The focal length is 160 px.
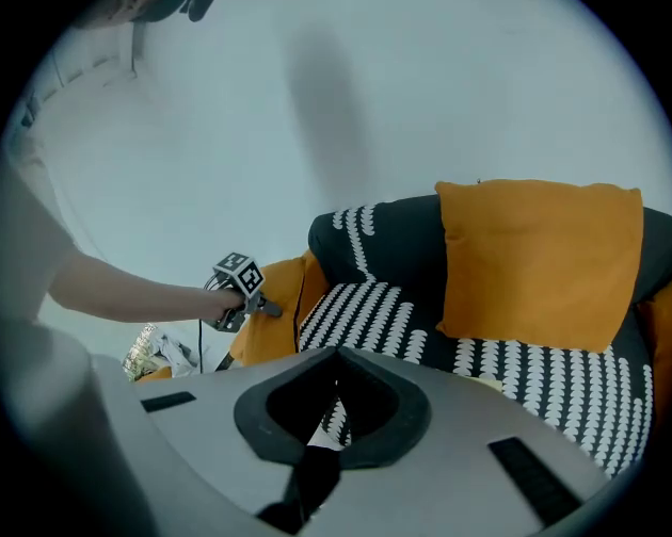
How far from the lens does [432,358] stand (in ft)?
1.156

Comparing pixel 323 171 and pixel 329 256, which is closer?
pixel 323 171

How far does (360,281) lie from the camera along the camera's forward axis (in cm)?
71.2

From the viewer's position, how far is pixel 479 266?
0.252m

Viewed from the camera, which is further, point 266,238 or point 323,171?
point 266,238

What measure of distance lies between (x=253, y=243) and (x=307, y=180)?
26.34 inches

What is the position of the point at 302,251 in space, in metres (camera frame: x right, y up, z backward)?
(-0.188, 0.092, -0.889)

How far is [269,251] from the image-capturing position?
104.3 centimetres

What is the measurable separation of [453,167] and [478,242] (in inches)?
9.15

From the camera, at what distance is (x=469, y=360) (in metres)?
0.301

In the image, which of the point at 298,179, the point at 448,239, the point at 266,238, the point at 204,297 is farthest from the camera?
the point at 266,238

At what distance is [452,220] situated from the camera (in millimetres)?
275

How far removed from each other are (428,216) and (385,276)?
0.280 m

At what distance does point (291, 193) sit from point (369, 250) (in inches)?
17.32

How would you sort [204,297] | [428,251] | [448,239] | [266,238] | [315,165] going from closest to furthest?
[204,297]
[448,239]
[428,251]
[315,165]
[266,238]

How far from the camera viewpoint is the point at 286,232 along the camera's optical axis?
888 mm

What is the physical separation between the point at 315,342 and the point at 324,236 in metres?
0.435

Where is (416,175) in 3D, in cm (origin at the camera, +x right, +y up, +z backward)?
(22.9, 26.5, -39.5)

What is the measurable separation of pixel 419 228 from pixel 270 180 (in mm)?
698

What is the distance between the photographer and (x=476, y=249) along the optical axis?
0.813 ft

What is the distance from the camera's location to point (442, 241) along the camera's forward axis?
1.341 ft

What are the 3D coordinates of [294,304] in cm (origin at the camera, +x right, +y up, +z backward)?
(-11.8, -10.3, -45.1)
